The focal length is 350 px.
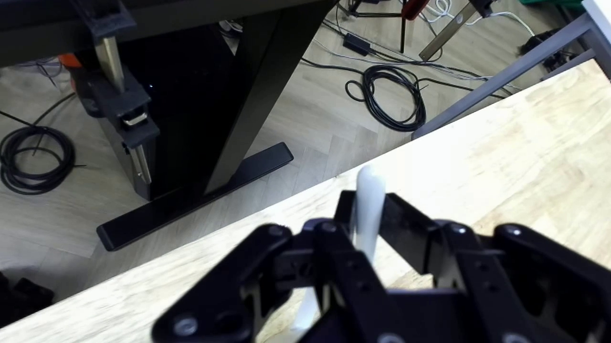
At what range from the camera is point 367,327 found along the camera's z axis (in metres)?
0.073

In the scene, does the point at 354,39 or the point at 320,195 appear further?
the point at 354,39

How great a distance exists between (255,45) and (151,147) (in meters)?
0.327

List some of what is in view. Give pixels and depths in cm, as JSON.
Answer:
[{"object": "floor", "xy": [314, 128], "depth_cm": 129.5}]

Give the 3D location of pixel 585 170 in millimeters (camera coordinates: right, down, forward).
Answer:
(506, -5, 636)

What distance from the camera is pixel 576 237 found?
1.821 feet

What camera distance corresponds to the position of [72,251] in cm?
87.4

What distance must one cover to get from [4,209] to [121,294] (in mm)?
804

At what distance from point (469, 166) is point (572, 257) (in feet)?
1.444

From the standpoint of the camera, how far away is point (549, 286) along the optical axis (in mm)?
100

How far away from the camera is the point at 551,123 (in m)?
0.646

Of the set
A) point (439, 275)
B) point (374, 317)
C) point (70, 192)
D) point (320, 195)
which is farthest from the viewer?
point (70, 192)

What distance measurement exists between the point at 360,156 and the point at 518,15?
170.8 centimetres

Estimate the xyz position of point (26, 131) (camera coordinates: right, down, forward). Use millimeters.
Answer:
(-730, -108, 911)

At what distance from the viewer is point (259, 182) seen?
3.721 ft

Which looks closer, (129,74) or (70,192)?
(129,74)

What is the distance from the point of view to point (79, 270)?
86.6 cm

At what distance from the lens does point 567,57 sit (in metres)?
2.140
